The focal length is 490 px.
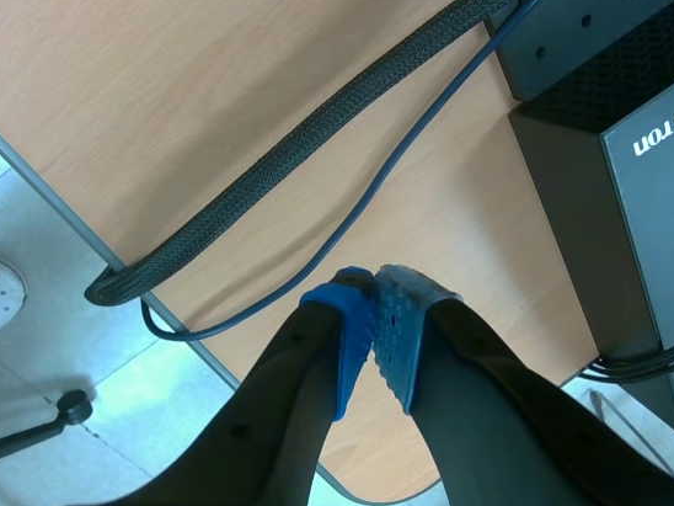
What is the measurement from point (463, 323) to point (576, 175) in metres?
0.197

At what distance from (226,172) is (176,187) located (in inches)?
1.09

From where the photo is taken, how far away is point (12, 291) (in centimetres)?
86.7

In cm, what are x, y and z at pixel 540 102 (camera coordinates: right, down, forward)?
(11.3, -8.4, 27.2)

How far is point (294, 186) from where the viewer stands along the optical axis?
271 millimetres

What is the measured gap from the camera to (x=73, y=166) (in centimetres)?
24.0

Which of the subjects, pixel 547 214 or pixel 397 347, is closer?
pixel 397 347

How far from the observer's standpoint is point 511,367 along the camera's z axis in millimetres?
82

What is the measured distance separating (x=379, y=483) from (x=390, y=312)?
12.16 inches

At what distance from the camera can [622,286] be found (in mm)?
284

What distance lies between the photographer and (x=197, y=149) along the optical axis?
0.826 feet

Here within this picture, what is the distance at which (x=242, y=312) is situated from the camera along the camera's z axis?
0.941ft

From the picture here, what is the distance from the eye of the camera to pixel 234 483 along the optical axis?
0.194ft

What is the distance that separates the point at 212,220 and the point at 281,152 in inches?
1.93

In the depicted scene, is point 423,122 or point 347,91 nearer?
point 347,91

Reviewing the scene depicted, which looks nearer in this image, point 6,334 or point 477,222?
point 477,222

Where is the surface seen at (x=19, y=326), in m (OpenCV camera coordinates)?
(-0.628, 0.146, 0.933)

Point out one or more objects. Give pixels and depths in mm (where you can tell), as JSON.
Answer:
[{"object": "black box", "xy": [625, 42], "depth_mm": 271}, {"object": "braided black cable", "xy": [338, 118]}]
